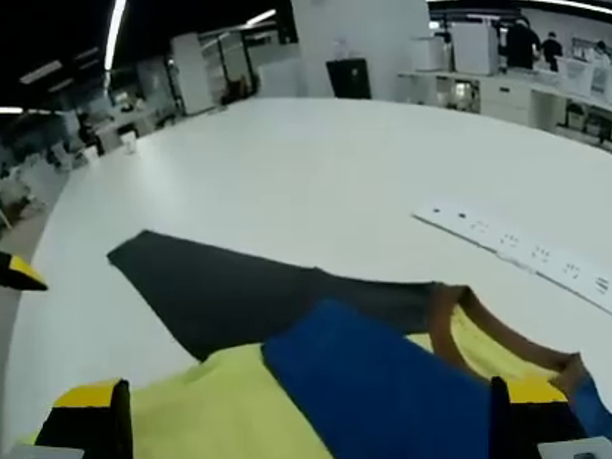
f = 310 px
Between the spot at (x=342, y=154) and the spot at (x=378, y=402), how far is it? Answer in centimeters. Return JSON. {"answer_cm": 51.4}
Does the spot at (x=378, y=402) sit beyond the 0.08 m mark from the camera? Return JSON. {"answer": true}
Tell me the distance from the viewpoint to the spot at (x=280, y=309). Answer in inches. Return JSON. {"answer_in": 11.0}
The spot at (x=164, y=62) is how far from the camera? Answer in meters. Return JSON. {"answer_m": 4.587}
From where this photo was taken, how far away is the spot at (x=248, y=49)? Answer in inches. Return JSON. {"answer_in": 191.8}
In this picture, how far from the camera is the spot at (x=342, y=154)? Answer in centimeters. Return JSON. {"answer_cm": 61.9}
